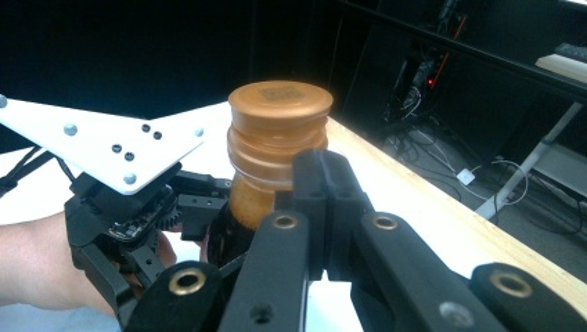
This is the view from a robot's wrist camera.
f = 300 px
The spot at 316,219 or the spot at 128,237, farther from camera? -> The more distant is the spot at 128,237.
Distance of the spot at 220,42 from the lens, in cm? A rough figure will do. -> The spot at 220,42 sits about 112 cm away.
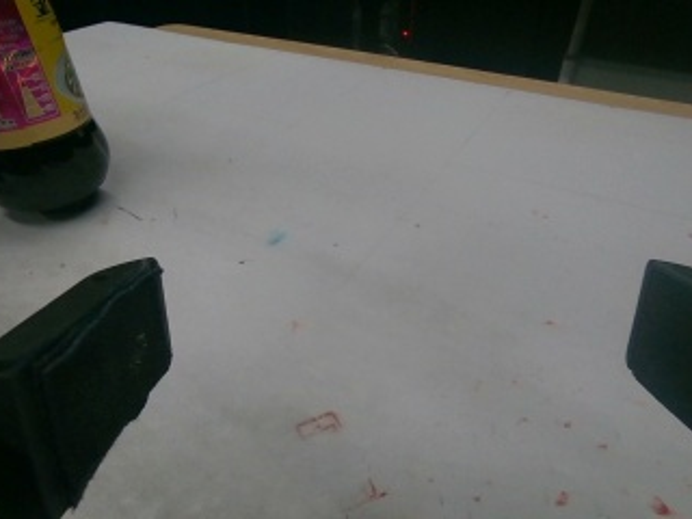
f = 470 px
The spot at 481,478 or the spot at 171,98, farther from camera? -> The more distant is the spot at 171,98.
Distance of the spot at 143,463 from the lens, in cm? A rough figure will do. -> The spot at 143,463 sits about 15 cm away.
